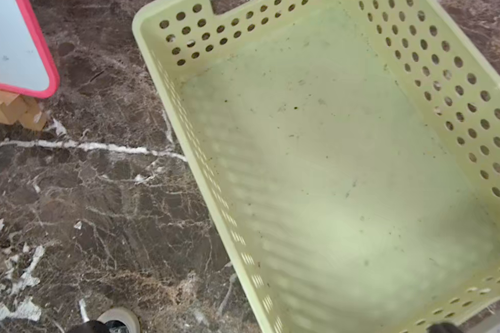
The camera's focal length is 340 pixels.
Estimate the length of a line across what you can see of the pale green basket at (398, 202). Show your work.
Actual size ≈ 21.2 cm
Edge pixels: (223, 242), (494, 71)
Size in the image = √((494 − 223)² + (242 − 71)²) = 320 px
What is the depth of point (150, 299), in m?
0.276
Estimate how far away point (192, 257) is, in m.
0.285
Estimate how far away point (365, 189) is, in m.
0.295
